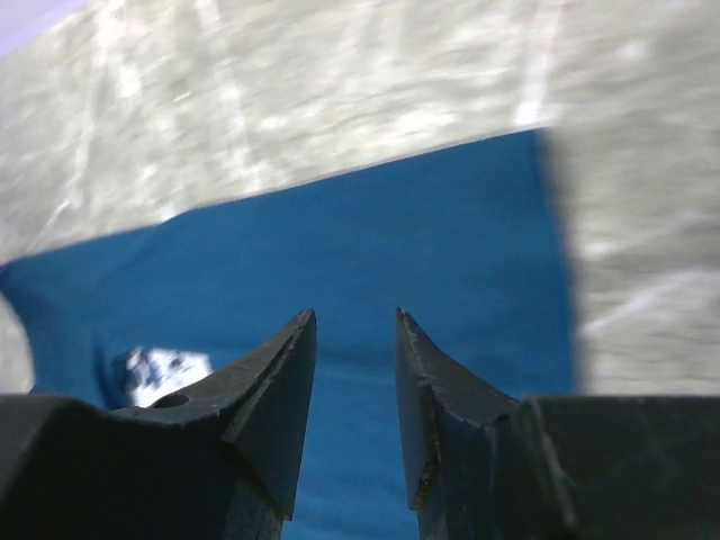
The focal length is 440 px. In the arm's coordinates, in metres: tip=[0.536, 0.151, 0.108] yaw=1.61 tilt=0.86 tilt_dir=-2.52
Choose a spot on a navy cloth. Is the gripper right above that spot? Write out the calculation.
Navy cloth: at (446, 235)
Going straight down, the gripper lands at: (457, 276)
Gap right in the picture ≈ -0.007 m
Gap up in the picture ≈ 0.020 m
Picture right, in the arm's axes = (cos(yaw), sin(yaw)) = (cos(1.61), sin(1.61)) = (-0.039, 0.999)
Picture up, in the arm's axes = (-sin(yaw), cos(yaw)) = (-0.999, -0.039)
Move = gap right * picture right + gap up * picture up = -0.007 * (-0.039, 0.999) + 0.020 * (-0.999, -0.039) = (-0.020, -0.008) m
New position = tip + move = (0.536, 0.151) + (-0.020, -0.008) = (0.516, 0.143) m
Distance to move = sqrt((-0.020)^2 + (-0.008)^2) = 0.022 m
Lined up (within 0.02 m)? 0.022 >= 0.02, so no
